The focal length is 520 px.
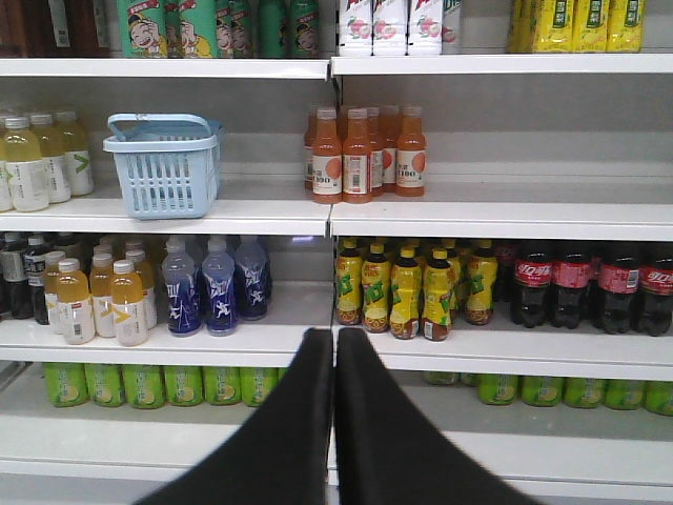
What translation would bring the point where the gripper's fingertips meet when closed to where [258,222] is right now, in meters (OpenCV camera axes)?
(-0.148, -0.059, 0.895)

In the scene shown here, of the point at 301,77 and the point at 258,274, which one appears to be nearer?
the point at 301,77

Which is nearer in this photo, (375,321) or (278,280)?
(375,321)

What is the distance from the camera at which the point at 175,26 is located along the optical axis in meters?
0.984

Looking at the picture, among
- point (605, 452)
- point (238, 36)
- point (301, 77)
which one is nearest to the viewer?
point (301, 77)

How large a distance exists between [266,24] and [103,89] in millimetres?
454

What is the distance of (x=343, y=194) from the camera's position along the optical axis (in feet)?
3.692

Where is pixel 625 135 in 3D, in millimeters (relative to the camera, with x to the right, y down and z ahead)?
(692, -243, 1244)

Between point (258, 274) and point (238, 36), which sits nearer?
point (238, 36)

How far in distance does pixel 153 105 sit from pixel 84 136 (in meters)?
0.198

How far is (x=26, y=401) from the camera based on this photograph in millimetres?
1357

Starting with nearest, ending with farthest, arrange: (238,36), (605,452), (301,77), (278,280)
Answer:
(301,77) → (238,36) → (605,452) → (278,280)

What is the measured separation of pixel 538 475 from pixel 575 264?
0.454 metres

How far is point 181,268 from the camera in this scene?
1.135 m

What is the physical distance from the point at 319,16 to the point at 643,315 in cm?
97.7

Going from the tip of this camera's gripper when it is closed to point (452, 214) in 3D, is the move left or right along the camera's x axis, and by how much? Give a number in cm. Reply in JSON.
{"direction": "right", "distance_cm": 23.6}

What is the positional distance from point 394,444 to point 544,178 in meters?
1.329

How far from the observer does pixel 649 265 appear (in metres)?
1.121

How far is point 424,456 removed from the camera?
2.73 inches

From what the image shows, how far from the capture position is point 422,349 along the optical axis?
3.641 feet

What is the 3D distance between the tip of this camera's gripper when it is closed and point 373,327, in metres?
1.071

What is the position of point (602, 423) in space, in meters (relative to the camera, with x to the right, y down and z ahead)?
(0.642, 0.446, 1.256)

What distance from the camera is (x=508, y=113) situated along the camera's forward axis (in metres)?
1.253

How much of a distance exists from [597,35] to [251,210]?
2.398 ft

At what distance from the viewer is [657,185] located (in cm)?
124.3

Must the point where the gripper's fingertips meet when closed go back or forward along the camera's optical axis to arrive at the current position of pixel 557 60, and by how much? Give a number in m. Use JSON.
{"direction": "forward", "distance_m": 0.754}

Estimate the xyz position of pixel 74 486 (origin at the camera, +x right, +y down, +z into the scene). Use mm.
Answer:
(-590, 567, 1193)
